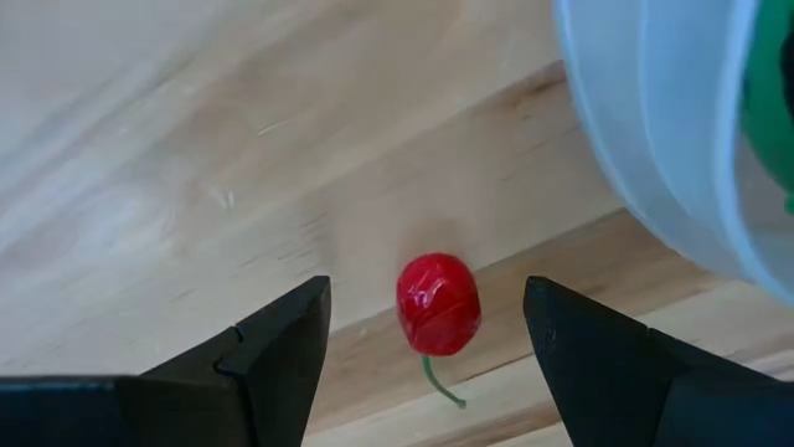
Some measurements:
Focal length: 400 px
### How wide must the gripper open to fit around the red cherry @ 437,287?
I'd say 20 mm.

